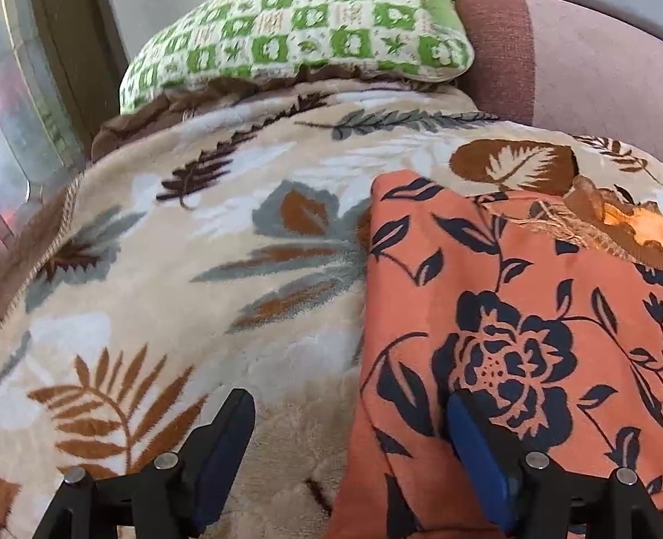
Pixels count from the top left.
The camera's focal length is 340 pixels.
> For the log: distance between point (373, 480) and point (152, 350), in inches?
Estimated: 5.5 in.
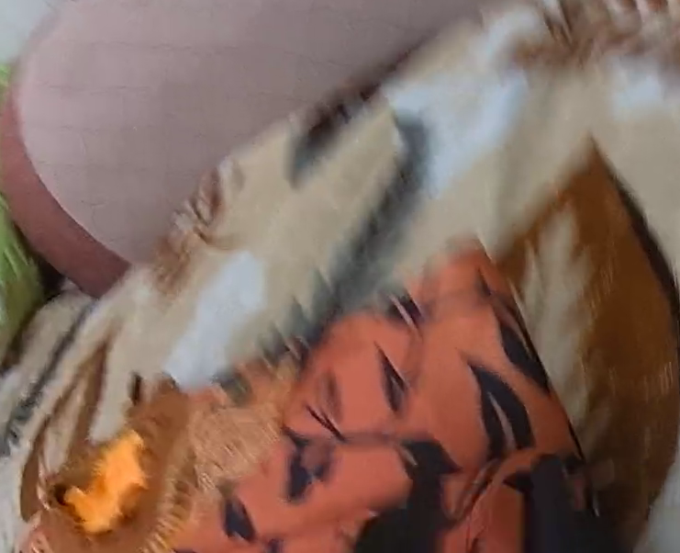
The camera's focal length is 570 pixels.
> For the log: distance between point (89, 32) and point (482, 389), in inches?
Estimated: 16.8 in.
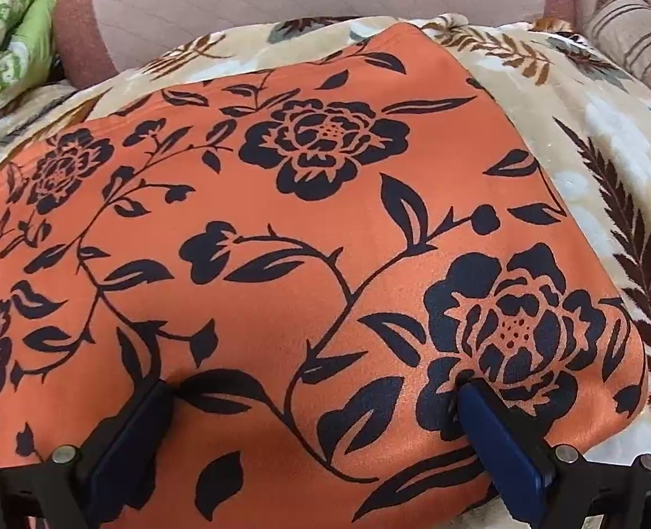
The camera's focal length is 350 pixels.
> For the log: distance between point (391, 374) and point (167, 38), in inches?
Estimated: 17.5 in.
